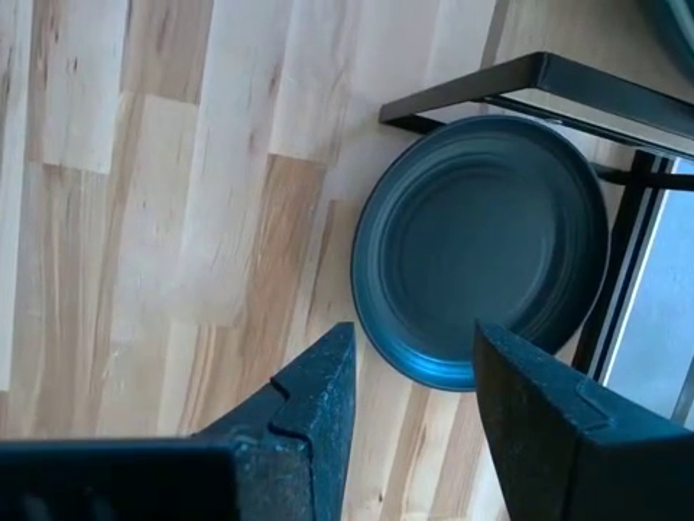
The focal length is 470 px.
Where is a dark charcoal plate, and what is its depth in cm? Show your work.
Position in the image: (477, 248)
Edges: (356, 305), (600, 192)
Size in pixels = sqrt((600 - 356)**2 + (305 - 192)**2) = 269 px
Physical size ~ 19.3 cm
Distance = focal length * physical size / size in pixels = 470 * 19.3 / 269 = 33.7 cm
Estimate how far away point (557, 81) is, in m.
0.140
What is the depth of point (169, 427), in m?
0.323
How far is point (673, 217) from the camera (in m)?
1.458
